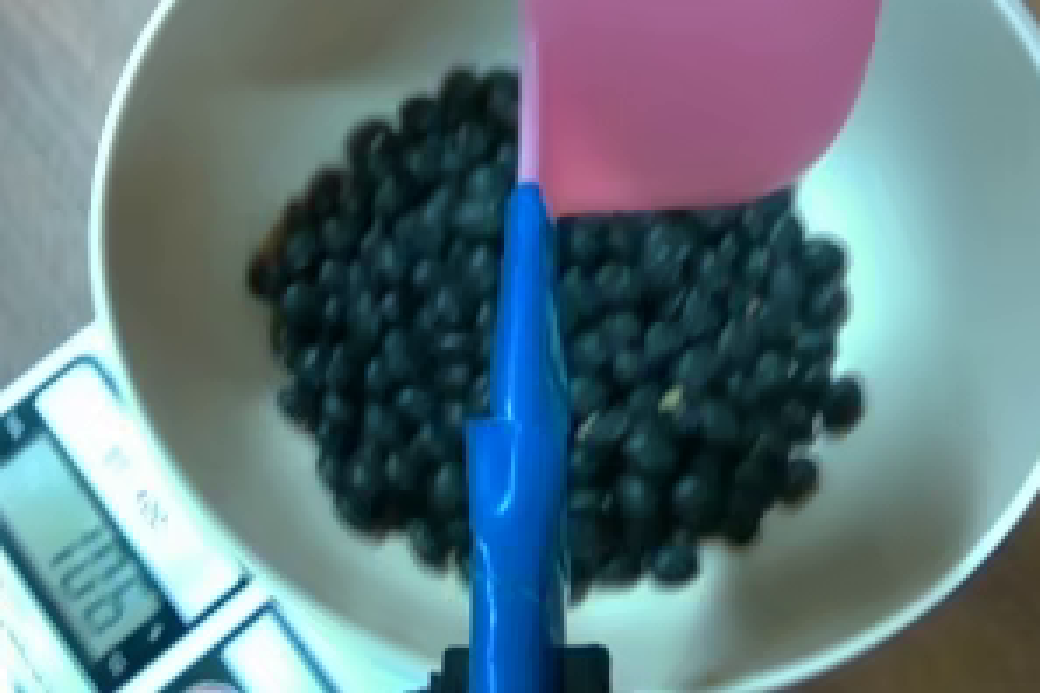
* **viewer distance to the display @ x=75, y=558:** 251 mm
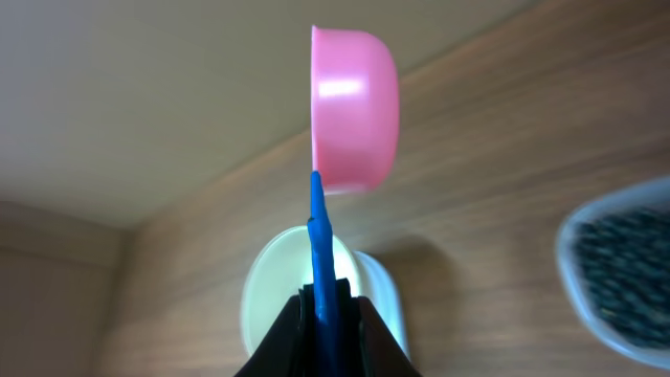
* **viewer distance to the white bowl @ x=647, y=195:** 241 mm
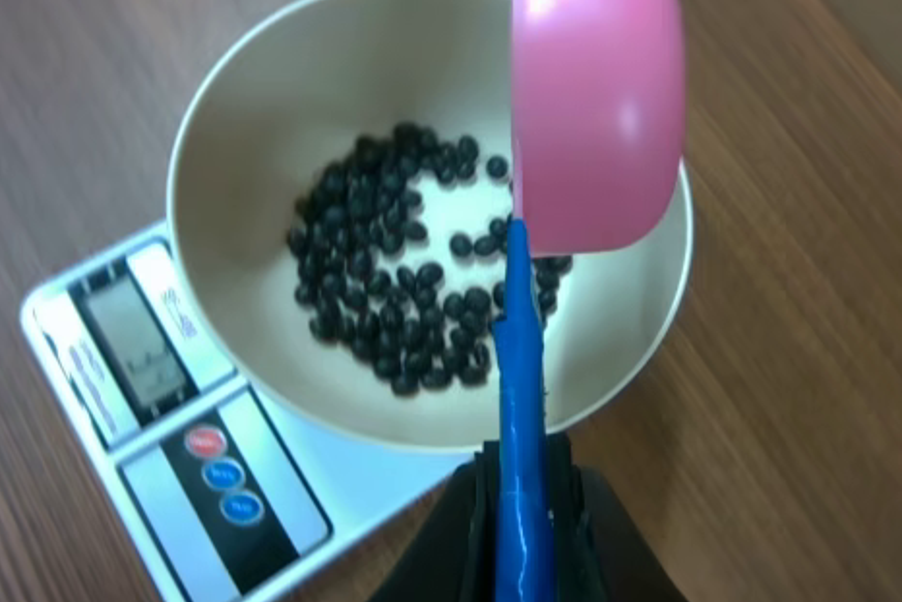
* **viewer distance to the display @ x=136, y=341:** 246 mm
